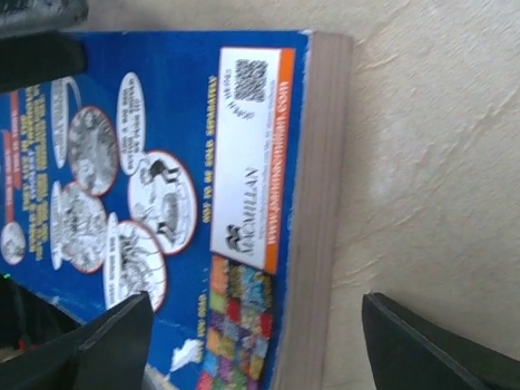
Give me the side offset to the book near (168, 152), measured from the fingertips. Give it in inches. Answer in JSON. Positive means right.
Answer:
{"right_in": -1.2}
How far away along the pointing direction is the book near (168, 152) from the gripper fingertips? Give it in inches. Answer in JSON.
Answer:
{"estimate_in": 2.1}
